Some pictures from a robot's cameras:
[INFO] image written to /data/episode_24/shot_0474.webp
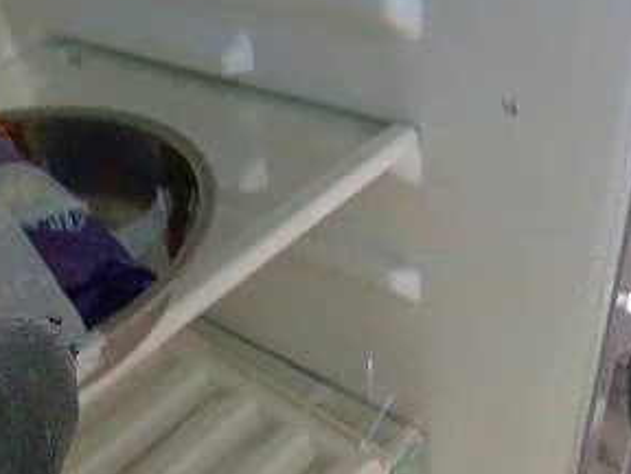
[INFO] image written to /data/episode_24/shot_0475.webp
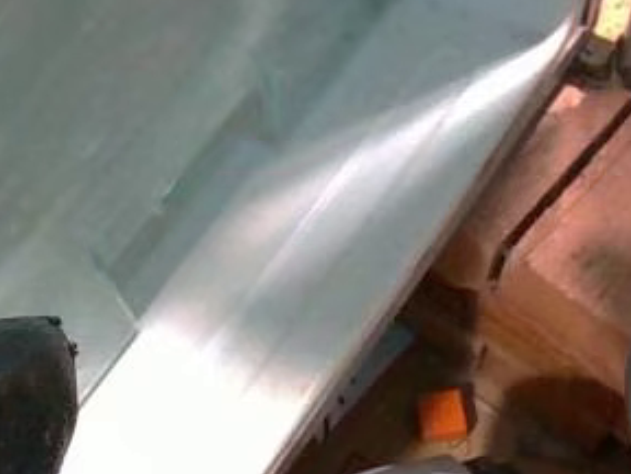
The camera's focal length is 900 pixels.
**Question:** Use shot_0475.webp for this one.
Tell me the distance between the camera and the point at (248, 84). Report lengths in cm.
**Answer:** 40.2 centimetres.

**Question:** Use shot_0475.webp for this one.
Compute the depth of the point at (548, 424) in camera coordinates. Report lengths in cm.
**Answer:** 59.5 centimetres.

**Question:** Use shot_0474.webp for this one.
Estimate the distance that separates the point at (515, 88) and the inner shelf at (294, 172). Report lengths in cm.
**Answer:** 9.3 centimetres.

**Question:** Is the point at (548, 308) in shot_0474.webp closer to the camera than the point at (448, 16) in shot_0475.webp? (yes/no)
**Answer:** Yes.

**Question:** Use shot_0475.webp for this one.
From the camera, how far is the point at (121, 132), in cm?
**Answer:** 34.5 centimetres.

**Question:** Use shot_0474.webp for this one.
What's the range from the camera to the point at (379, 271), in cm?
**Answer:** 43.5 centimetres.

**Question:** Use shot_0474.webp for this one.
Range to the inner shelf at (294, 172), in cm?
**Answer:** 36.8 centimetres.

